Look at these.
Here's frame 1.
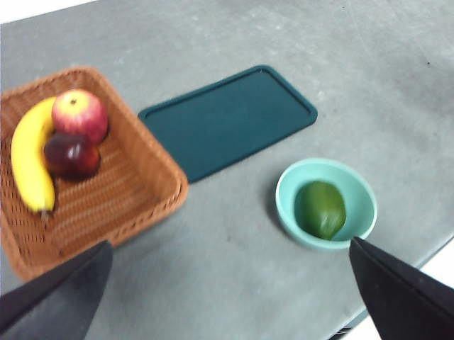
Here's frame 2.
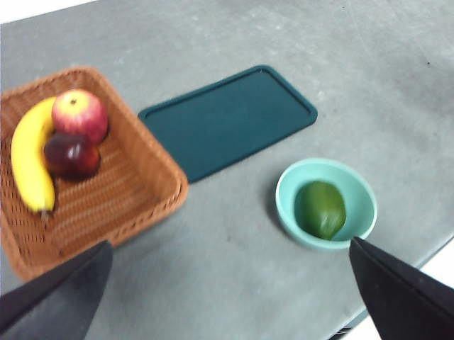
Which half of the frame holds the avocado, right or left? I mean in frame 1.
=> right
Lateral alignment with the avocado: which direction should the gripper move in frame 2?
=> right
